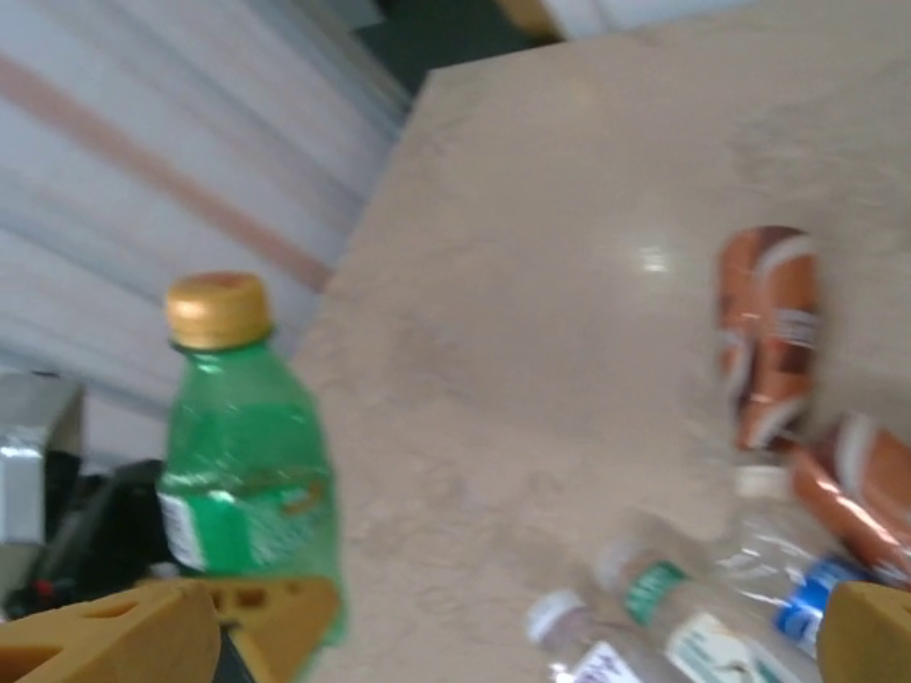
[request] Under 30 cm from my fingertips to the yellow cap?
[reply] Yes.
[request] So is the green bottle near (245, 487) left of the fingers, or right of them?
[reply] Left.
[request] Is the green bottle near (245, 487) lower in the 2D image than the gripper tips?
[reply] No.
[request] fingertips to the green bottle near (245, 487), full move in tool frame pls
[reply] Left 8.8 cm / down 5.0 cm / forward 9.8 cm.
